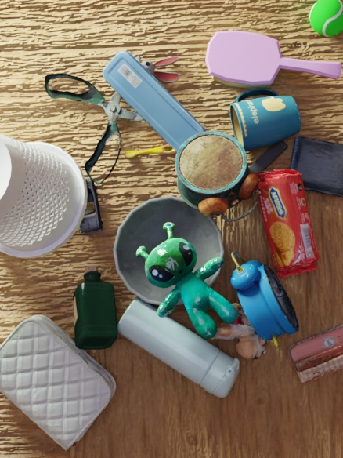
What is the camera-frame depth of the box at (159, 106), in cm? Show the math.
Edge pixels: (111, 59), (189, 137)
Actual size parallel to the image plane ≈ 18.6 cm
Size in the image = √((189 - 111)² + (137 - 59)²) = 110 px
Focal length ≈ 720 px
Distance from the camera = focal length · actual size / size in the image = 720 · 18.6 / 110 = 121.7 cm
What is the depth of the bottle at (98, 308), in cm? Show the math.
Edge pixels: (94, 266), (96, 349)
Actual size parallel to the image plane ≈ 13.3 cm
Size in the image = √((96 - 94)² + (349 - 266)²) = 83 px
Distance from the camera = focal length · actual size / size in the image = 720 · 13.3 / 83 = 115.4 cm
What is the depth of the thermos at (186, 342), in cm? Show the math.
Edge pixels: (123, 314), (234, 383)
Actual size parallel to the image plane ≈ 20.8 cm
Size in the image = √((234 - 123)² + (383 - 314)²) = 131 px
Distance from the camera = focal length · actual size / size in the image = 720 · 20.8 / 131 = 114.3 cm
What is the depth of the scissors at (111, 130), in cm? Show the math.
Edge pixels: (50, 74), (102, 182)
Actual size parallel to the image plane ≈ 20.5 cm
Size in the image = √((102 - 50)² + (182 - 74)²) = 120 px
Distance from the camera = focal length · actual size / size in the image = 720 · 20.5 / 120 = 123.0 cm
